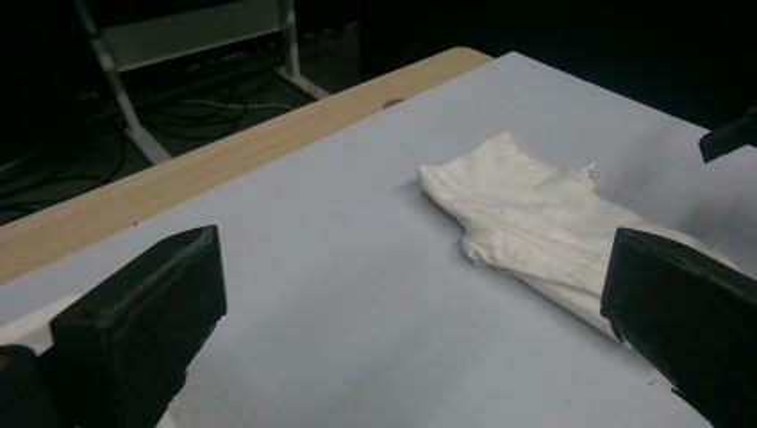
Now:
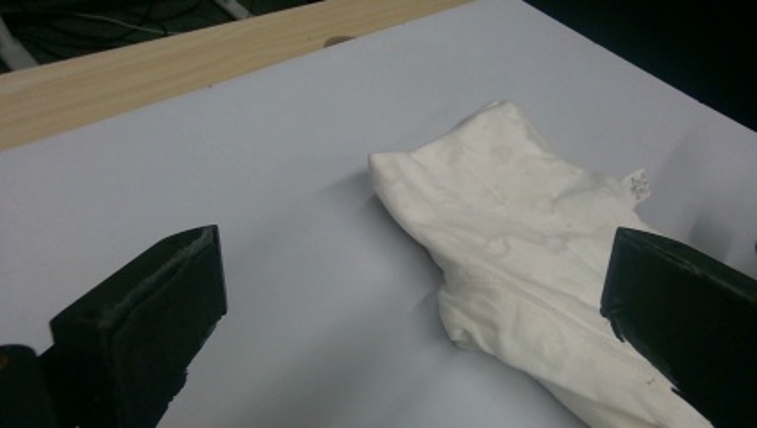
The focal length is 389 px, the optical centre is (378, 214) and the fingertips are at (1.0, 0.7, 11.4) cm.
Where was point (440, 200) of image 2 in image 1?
[461, 190]
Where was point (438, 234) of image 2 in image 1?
[458, 205]
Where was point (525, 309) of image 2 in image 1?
[509, 238]
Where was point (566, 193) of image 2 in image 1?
[544, 182]
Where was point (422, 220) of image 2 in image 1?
[449, 198]
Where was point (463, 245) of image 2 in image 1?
[473, 210]
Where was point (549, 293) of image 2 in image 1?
[526, 232]
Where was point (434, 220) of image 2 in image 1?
[457, 198]
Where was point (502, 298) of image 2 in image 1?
[495, 233]
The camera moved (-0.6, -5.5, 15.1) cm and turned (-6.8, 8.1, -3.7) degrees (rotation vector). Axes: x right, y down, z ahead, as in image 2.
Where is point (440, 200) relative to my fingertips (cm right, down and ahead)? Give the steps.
In image 1: (461, 190)
Lens distortion: small
Without the rotation = (461, 190) rotated by (6.8, -8.1, 3.7) degrees = (408, 148)
Parallax in y = 148 - 200 = -52 px
Pixels from centre = 148 - 214 = -66 px
Depth = (focal length · move down - pixels from centre · move ahead) / parallax = (389 · (-5.5) - (-66) · 15.1) / (-52) = (-2139.5 - (-996.6)) / (-52) = -1142.9 / (-52) = 22.0 cm
Right of the camera = (x - centre x) · depth / focal length = (440 - 378) · 22.0 / 389 = 3.5 cm
Down from the camera = (y - centre y) · depth / focal length = (200 - 214) · 22.0 / 389 = -0.8 cm
Offset = (right, down, depth) - fingertips = (3.5, -0.8, 22.0) - (1.0, 0.7, 11.4) = (2.5, -1.5, 10.6) cm
If I closed now, would that point be between the fingertips? no
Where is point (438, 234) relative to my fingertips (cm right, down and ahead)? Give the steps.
In image 1: (458, 205)
Lens distortion: small
Without the rotation = (458, 205) rotated by (6.8, -8.1, 3.7) degrees = (404, 162)
Parallax in y = 162 - 234 = -72 px
Pixels from centre = 162 - 214 = -52 px
Depth = (focal length · move down - pixels from centre · move ahead) / parallax = (389 · (-5.5) - (-52) · 15.1) / (-72) = (-2139.5 - (-785.2)) / (-72) = -1354.3 / (-72) = 18.8 cm
Right of the camera = (x - centre x) · depth / focal length = (438 - 378) · 18.8 / 389 = 2.9 cm
Down from the camera = (y - centre y) · depth / focal length = (234 - 214) · 18.8 / 389 = 1.0 cm
Offset = (right, down, depth) - fingertips = (2.9, 1.0, 18.8) - (1.0, 0.7, 11.4) = (1.9, 0.3, 7.4) cm
If I closed now, would that point be between the fingertips? no
